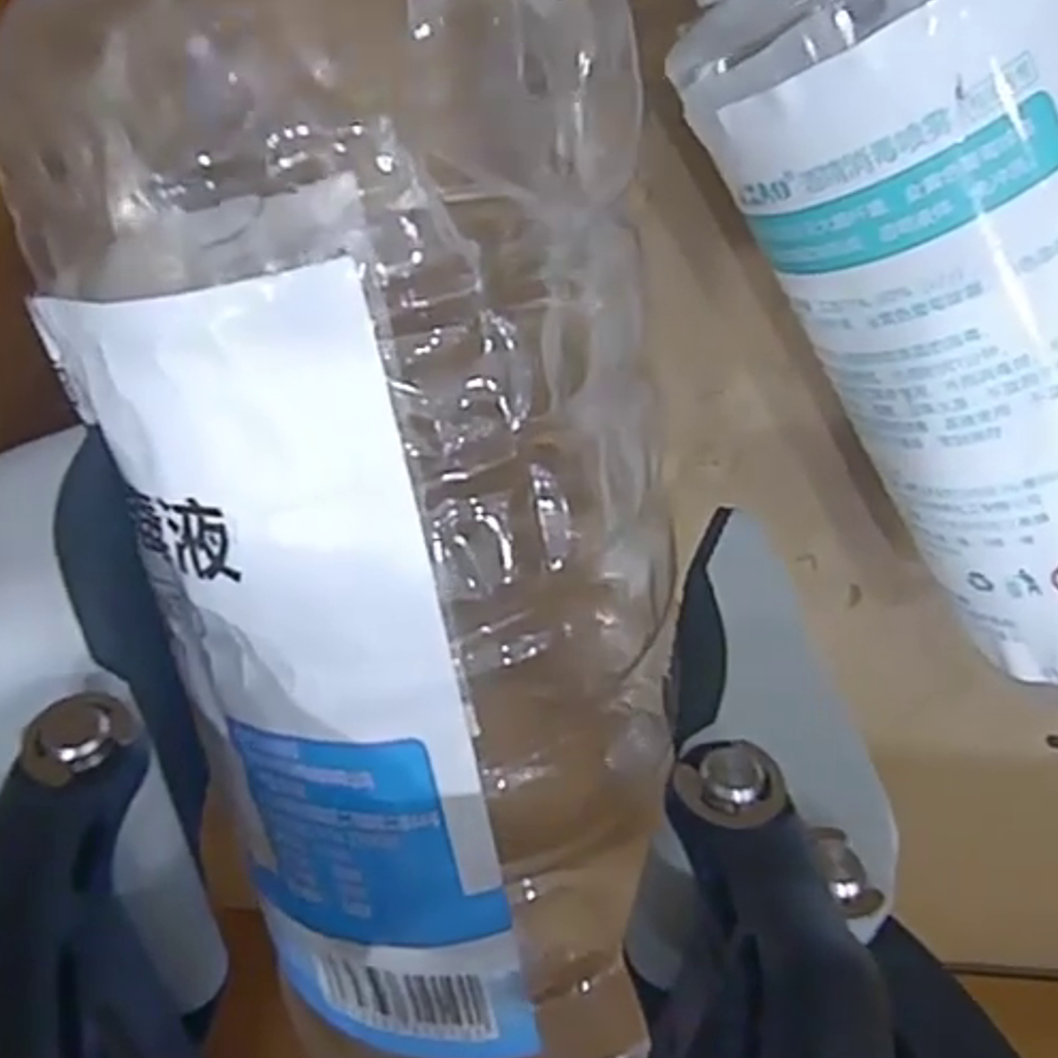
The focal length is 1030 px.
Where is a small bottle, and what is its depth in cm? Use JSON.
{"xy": [313, 95], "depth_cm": 8.5}
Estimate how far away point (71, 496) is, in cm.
10.9
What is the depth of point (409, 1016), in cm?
11.4
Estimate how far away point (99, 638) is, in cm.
10.2
